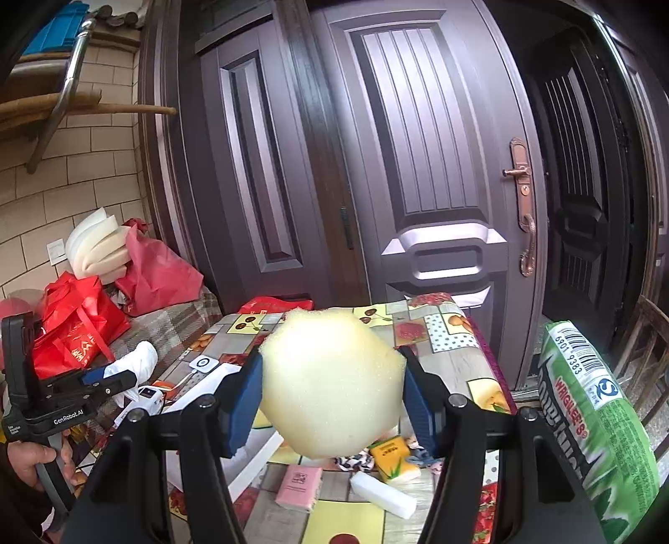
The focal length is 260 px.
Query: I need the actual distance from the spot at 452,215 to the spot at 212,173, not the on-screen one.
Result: 1.035 metres
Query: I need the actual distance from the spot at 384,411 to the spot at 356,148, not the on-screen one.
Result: 0.950 metres
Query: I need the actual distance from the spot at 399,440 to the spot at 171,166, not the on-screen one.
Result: 1.197 metres
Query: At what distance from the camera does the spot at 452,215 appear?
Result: 0.870 metres
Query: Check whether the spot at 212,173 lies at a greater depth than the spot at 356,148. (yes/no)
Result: Yes
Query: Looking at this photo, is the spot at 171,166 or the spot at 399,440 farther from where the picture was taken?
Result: The spot at 171,166
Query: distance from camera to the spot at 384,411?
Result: 0.091 metres
